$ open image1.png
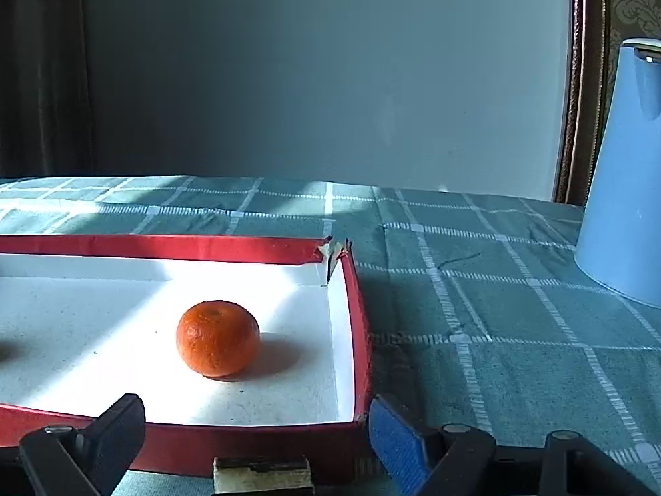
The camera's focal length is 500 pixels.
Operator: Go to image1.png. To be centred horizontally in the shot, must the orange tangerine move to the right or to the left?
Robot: right
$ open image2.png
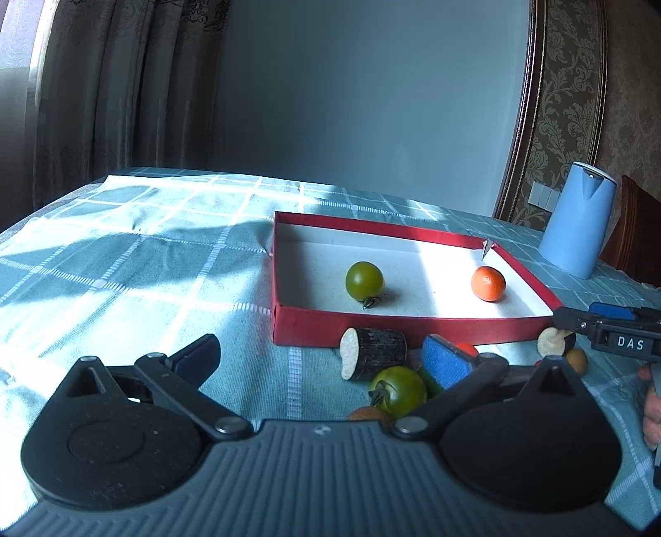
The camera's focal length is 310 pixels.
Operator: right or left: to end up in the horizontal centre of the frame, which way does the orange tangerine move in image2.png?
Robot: left
